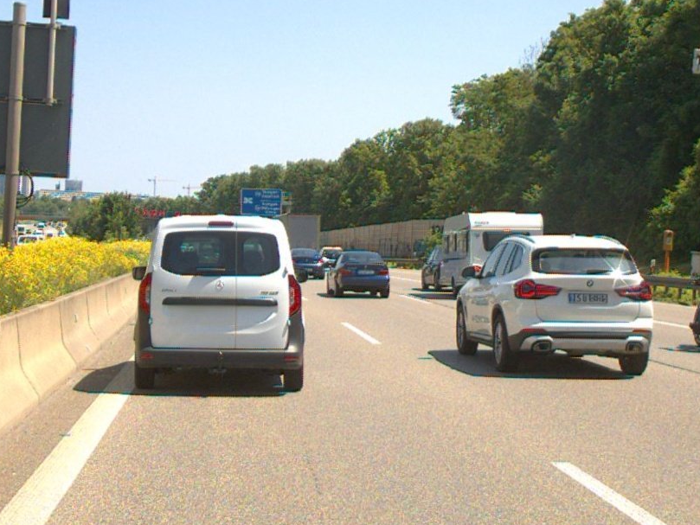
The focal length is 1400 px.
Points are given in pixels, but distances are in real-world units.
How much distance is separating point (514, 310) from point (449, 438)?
5.91 metres

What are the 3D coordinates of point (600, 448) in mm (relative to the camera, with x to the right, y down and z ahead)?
(1918, 1366, 10877)

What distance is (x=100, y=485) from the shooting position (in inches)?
347

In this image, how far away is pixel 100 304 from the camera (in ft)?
72.1

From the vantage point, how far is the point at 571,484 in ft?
30.3

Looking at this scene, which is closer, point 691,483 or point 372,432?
point 691,483

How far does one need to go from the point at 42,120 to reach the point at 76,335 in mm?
2989

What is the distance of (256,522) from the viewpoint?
7.70m

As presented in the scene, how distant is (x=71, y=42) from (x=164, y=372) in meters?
6.26

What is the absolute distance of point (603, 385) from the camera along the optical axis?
630 inches

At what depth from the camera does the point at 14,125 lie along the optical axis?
18585mm

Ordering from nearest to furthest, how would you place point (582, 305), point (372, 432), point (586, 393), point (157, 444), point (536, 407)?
point (157, 444) < point (372, 432) < point (536, 407) < point (586, 393) < point (582, 305)

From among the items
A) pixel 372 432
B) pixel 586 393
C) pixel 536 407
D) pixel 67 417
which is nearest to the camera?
pixel 372 432

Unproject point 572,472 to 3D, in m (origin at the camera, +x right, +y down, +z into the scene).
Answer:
(1.52, 1.37, 9.68)

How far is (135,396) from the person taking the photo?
14.0m

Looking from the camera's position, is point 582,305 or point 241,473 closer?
point 241,473

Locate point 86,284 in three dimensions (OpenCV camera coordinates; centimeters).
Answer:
(-410, 32, 2156)

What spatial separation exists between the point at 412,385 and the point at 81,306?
5.43 metres

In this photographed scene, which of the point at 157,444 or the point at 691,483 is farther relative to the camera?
the point at 157,444

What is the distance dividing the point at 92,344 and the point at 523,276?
5.67 metres

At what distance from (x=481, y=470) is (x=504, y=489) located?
726mm

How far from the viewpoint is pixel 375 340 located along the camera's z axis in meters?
23.0

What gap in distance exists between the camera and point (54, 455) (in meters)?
10.0
